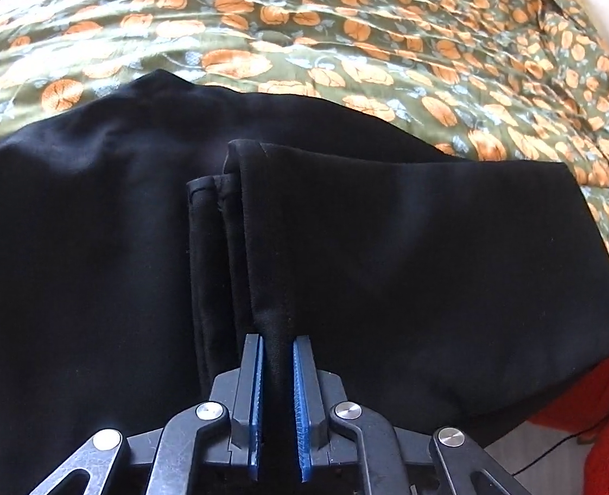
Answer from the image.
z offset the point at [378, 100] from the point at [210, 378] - 128 mm
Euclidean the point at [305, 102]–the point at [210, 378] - 152 mm
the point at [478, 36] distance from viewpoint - 484 mm
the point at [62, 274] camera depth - 108 mm
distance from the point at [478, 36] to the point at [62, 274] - 711 mm
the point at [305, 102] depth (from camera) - 180 mm
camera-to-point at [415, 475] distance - 62 mm
